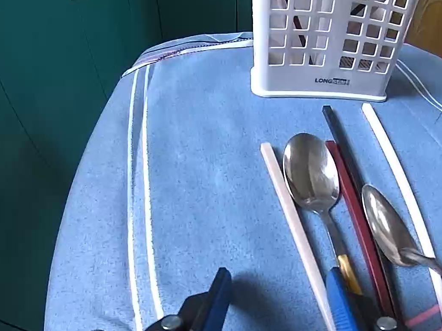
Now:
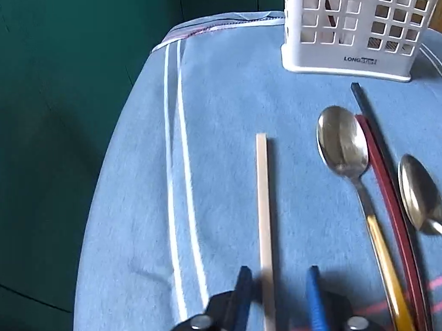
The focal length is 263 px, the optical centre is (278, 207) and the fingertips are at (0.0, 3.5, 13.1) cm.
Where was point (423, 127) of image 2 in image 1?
[399, 150]
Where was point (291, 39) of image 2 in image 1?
[258, 62]
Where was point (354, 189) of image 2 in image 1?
[323, 224]
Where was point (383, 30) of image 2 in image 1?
[355, 48]
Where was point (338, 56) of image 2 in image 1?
[308, 78]
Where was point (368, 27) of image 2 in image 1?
[340, 45]
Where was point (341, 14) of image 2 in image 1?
[311, 33]
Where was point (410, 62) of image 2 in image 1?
[385, 80]
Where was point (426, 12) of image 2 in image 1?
[402, 26]
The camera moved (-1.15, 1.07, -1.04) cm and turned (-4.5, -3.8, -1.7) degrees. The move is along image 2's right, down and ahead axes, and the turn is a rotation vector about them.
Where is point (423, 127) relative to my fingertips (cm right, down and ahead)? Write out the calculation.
In image 1: (399, 150)
Lens distortion: too large to triangulate
Depth ~ 19.9 cm
Right of the camera ~ 12.8 cm
Down from the camera ~ -7.0 cm
From the fingertips = (right, down, depth) - fingertips = (12.8, -7.0, 19.9) - (0.0, 3.5, 13.1) = (12.8, -10.5, 6.8) cm
Between the fingers? no
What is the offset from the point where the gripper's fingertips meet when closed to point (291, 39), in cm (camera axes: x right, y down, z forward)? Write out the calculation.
In image 1: (258, 62)
Lens distortion: too large to triangulate
Depth ~ 20.3 cm
Right of the camera ~ 1.2 cm
Down from the camera ~ -15.2 cm
From the fingertips = (right, down, depth) - fingertips = (1.2, -15.2, 20.3) - (0.0, 3.5, 13.1) = (1.2, -18.7, 7.2) cm
Between the fingers? no
